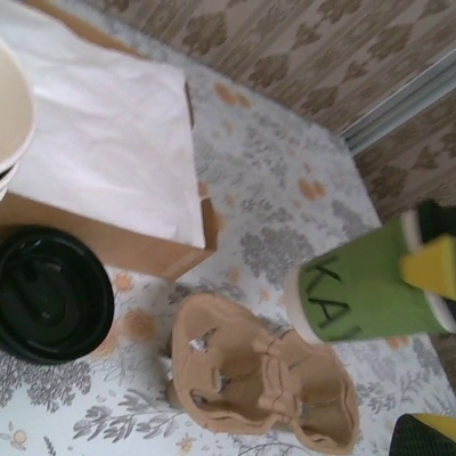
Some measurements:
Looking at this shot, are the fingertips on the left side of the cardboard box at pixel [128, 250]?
Nope.

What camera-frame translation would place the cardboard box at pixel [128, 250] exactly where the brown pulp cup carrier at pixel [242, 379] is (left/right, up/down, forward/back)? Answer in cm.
9.3cm to the right; 10.6cm down; 2.9cm forward.

